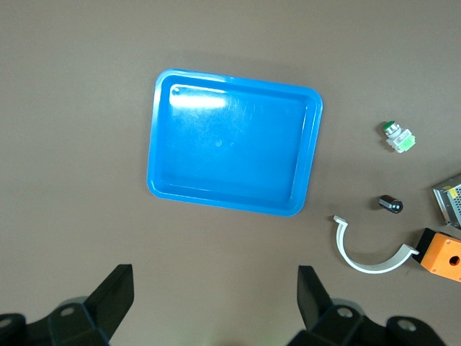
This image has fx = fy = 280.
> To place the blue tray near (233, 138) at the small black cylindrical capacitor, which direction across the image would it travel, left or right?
right
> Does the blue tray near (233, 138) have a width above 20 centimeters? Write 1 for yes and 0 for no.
1
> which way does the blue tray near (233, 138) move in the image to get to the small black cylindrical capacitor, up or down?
down
